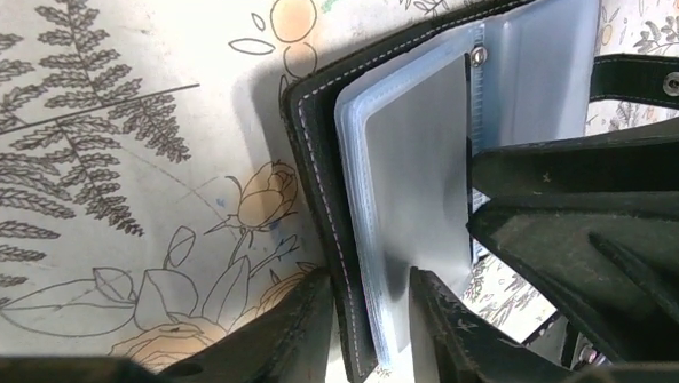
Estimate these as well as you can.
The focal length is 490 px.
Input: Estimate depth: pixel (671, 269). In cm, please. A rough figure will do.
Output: 13
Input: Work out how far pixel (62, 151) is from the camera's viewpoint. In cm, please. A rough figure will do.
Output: 10
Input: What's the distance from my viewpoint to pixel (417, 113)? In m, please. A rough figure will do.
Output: 0.14
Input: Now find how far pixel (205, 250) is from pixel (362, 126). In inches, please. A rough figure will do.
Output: 2
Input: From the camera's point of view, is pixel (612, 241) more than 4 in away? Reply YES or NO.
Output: YES.
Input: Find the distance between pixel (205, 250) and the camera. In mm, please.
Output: 123
